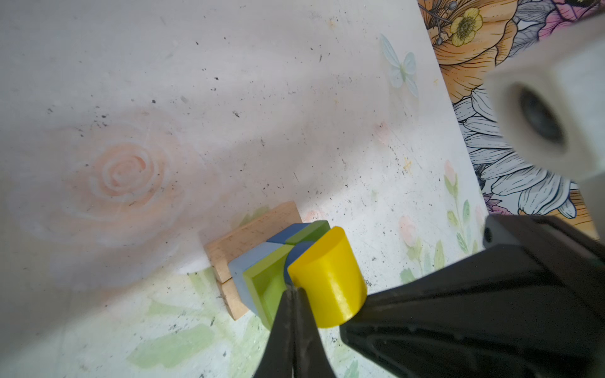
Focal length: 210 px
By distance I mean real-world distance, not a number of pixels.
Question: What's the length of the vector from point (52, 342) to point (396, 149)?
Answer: It comes to 35.6 centimeters.

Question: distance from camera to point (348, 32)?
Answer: Somewhere near 29.0 centimeters.

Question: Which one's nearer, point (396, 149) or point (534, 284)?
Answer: I'd say point (534, 284).

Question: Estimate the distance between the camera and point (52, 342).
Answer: Point (52, 342) sits about 10.6 centimeters away.

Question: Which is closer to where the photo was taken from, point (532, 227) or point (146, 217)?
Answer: Point (532, 227) is closer to the camera.

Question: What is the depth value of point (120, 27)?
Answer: That's 14.4 centimeters.

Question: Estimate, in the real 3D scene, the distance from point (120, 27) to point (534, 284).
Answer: About 25.4 centimeters, straight-line.

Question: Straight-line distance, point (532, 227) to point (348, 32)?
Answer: About 28.8 centimeters, straight-line.

